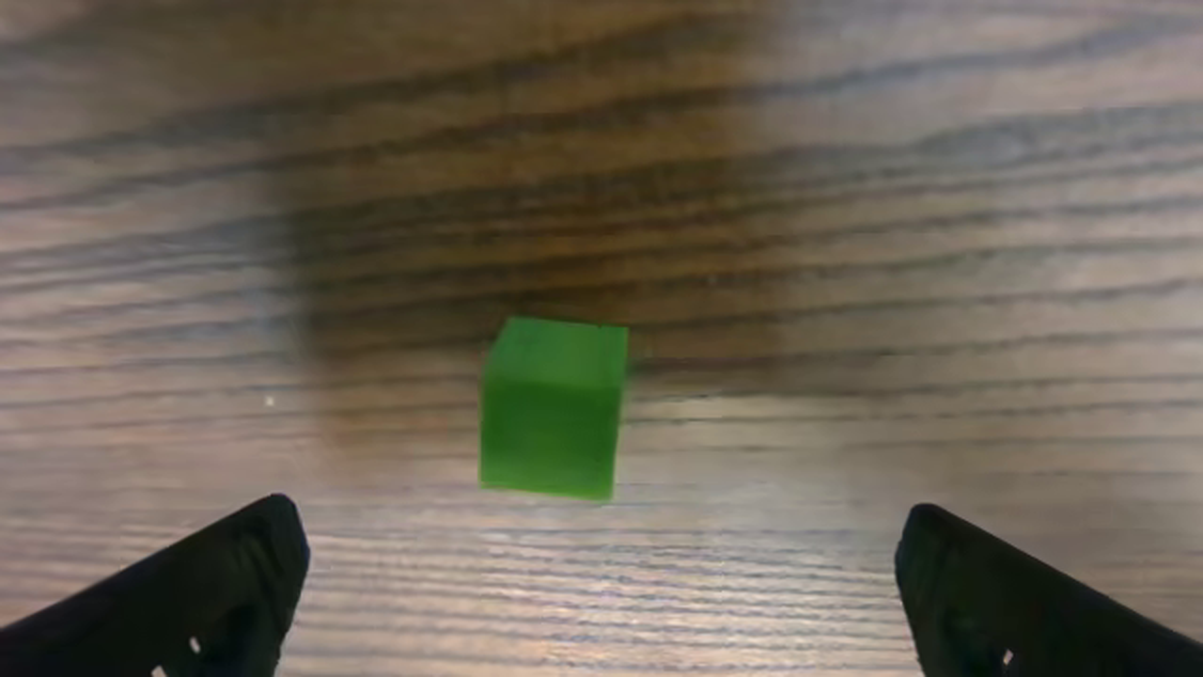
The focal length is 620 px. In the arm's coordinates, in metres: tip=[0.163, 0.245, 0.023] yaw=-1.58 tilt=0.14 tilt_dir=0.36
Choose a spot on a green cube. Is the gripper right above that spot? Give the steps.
Green cube: pixel (553, 407)
Where the gripper would land: (605, 478)
Offset right in the picture ≈ -0.009 m
Offset up in the picture ≈ 0.014 m
Picture right, in the arm's axes = (cos(yaw), sin(yaw)) = (cos(-1.58), sin(-1.58)) = (-0.009, -1.000)
Picture up, in the arm's axes = (-sin(yaw), cos(yaw)) = (1.000, -0.009)
Move = offset right × picture right + offset up × picture up = -0.009 × (-0.009, -1.000) + 0.014 × (1.000, -0.009) = (0.014, 0.009) m
New position = tip + move = (0.163, 0.245) + (0.014, 0.009) = (0.177, 0.254) m
Distance to move = √(0.014² + 0.009²) = 0.017 m
Lined up (within 0.02 m)? 0.017 < 0.02, so yes
